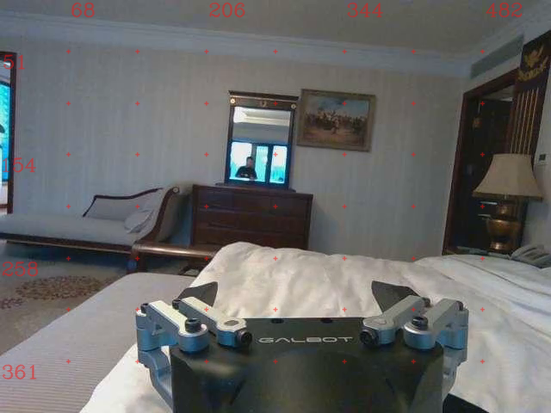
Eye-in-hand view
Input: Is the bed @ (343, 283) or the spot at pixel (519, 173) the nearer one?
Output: The bed @ (343, 283)
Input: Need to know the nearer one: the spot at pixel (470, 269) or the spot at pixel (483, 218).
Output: The spot at pixel (470, 269)
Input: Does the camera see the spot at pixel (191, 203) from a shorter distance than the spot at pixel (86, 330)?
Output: No
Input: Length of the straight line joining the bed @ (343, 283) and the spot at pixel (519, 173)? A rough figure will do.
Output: 180 centimeters
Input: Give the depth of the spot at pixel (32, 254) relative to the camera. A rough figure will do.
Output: 325 centimeters
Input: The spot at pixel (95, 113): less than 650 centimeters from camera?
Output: Yes
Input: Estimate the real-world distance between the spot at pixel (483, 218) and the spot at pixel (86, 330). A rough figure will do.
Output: 332 centimeters
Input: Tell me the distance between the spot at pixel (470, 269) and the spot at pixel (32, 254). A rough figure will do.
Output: 366 centimeters
